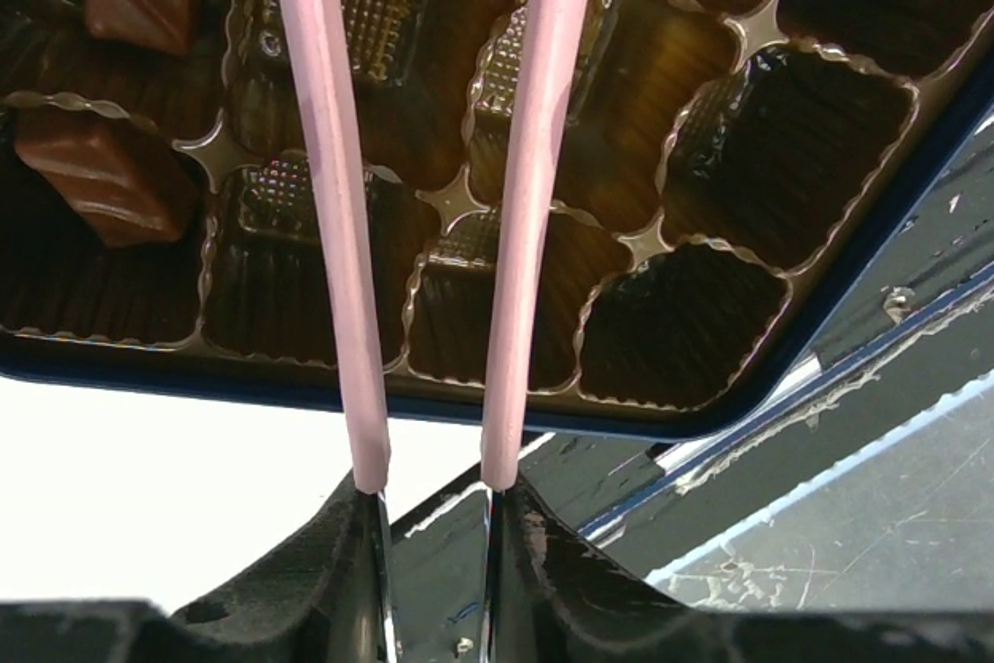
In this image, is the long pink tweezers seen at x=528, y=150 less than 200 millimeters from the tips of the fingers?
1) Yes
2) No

1) Yes

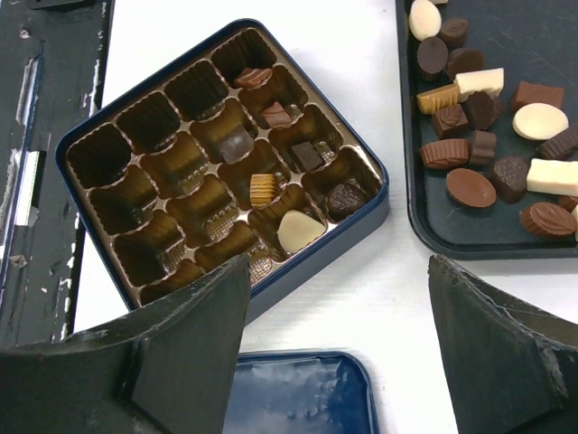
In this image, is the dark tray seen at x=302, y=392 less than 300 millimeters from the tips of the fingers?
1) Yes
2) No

1) Yes

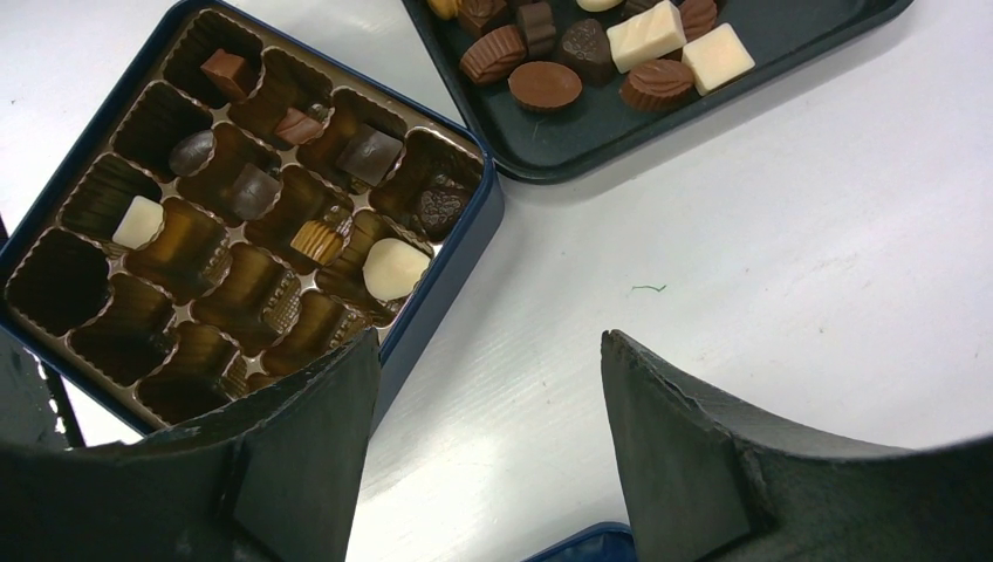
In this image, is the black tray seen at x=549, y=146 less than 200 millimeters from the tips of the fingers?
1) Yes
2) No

1) Yes

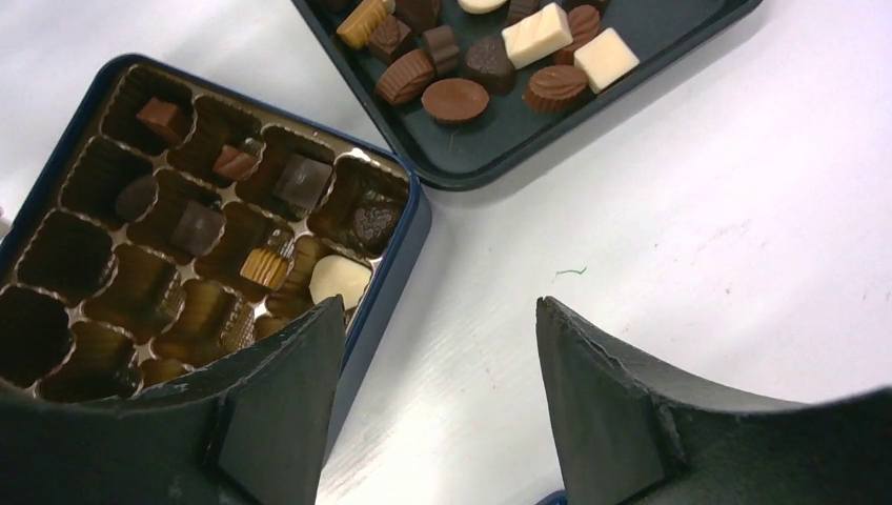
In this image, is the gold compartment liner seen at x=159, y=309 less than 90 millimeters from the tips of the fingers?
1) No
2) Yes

1) No

